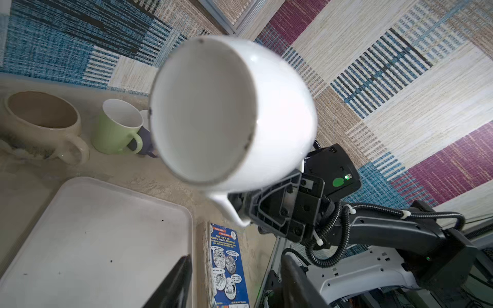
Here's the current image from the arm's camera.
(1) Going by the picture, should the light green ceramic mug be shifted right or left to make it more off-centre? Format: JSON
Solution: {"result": "left"}
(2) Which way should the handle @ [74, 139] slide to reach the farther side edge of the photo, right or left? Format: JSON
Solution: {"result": "right"}
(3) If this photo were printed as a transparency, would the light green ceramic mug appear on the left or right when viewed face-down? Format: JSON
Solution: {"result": "right"}
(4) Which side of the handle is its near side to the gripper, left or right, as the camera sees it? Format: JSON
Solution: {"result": "right"}
